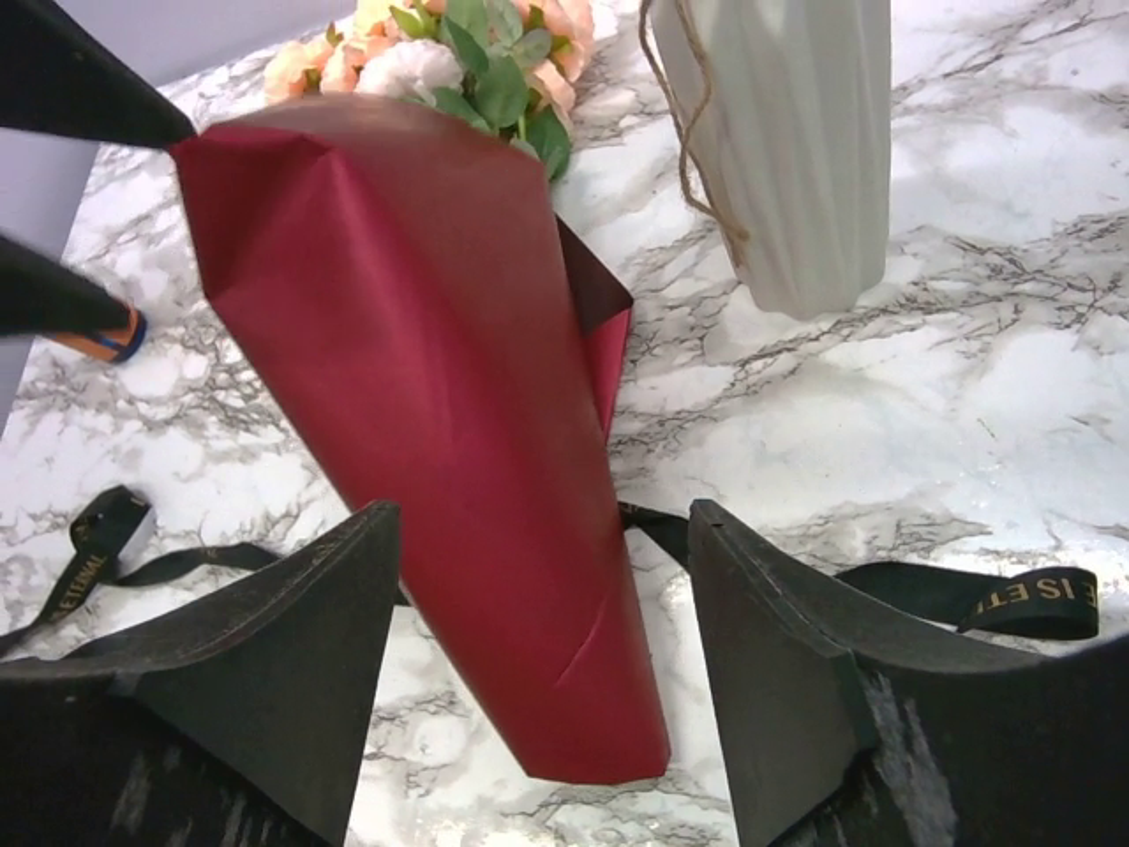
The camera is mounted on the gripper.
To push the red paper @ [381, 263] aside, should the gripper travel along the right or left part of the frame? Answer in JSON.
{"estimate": "left"}
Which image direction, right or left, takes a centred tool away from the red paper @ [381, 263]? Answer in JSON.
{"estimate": "right"}
